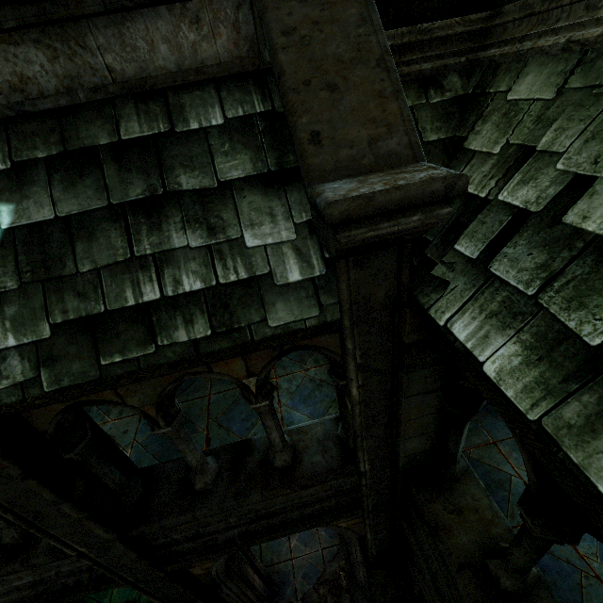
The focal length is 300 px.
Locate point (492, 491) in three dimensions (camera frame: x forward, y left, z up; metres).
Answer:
(3.92, -2.48, -2.47)

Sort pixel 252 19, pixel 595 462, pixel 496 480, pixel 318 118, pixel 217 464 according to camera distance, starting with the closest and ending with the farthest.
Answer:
1. pixel 595 462
2. pixel 318 118
3. pixel 252 19
4. pixel 217 464
5. pixel 496 480

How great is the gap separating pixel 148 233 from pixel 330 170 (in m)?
1.43

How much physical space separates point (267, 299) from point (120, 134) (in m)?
1.70

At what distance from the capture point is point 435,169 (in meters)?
1.55

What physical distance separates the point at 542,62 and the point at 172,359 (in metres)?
3.14

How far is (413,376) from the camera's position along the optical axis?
2500 mm

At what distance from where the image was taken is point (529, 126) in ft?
6.19

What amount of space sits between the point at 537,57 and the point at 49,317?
12.3 ft

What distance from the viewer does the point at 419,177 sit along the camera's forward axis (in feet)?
4.83

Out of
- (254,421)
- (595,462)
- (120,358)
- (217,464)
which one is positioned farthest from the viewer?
(254,421)

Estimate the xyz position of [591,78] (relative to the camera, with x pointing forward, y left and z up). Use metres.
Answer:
(1.62, -1.56, 1.20)

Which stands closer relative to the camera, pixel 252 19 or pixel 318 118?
pixel 318 118

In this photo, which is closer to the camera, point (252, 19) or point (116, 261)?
point (116, 261)

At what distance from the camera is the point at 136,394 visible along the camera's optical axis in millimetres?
2680

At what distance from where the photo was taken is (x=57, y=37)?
87.6 inches

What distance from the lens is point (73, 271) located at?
2.19 m

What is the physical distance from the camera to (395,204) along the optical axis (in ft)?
4.70

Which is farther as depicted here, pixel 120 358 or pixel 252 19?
pixel 252 19

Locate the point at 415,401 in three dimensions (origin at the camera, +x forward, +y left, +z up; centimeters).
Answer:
(270, -102, -90)

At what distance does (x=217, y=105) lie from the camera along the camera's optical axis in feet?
7.76

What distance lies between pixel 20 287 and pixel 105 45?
1929mm

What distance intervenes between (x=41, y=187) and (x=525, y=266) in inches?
128
